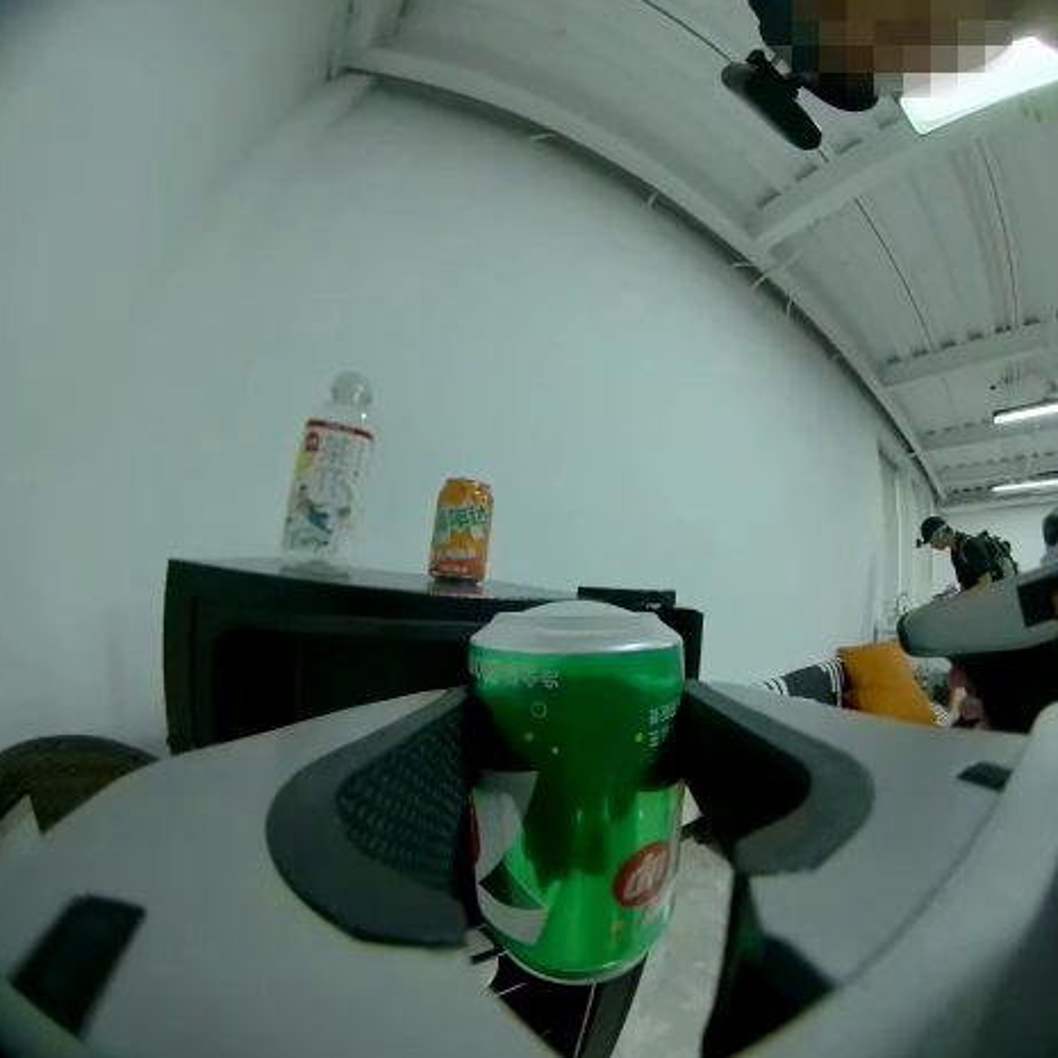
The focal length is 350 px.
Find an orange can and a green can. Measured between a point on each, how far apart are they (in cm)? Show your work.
Orange can: pixel (463, 531), depth ≈ 36.0 cm
Green can: pixel (579, 797), depth ≈ 8.6 cm
Difference across the image ≈ 13.9 cm
Depth difference = 36.0 - 8.6 = 27.4 cm
Straight-line distance = sqrt(difference across the image^2 + depth difference^2) = sqrt(13.9^2 + 27.4^2) = 30.7 cm
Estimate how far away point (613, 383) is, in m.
1.054
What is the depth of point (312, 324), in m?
0.637
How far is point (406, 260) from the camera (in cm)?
75.6
